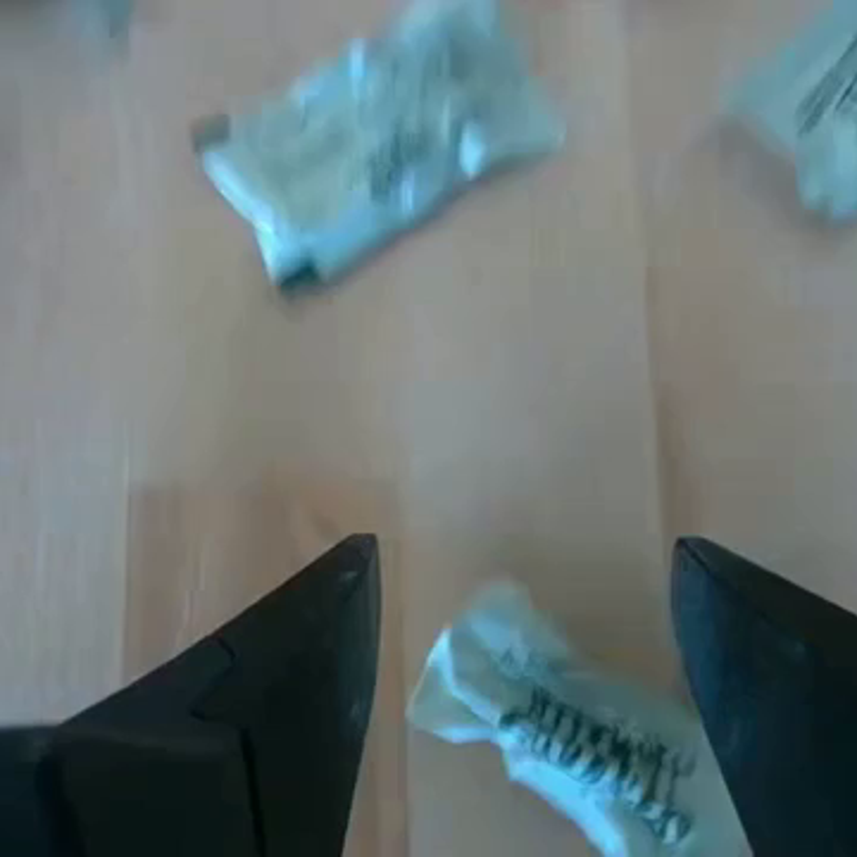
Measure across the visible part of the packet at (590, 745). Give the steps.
Real size ≈ 2.1 cm
Opposite edges: (551, 804), (629, 689)
Size in the image = sqrt((629 - 551)^2 + (804 - 689)^2) = 139 px
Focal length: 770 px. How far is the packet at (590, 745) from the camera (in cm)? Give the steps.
Depth = focal length * real size / size in the image = 770 * 2.1 / 139 = 11.6 cm
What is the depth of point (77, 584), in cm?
12.0
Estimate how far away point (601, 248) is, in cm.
13.4
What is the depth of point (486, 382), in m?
0.129
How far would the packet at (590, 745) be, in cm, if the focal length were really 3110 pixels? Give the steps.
Depth = focal length * real size / size in the image = 3110 * 2.1 / 139 = 47.0 cm
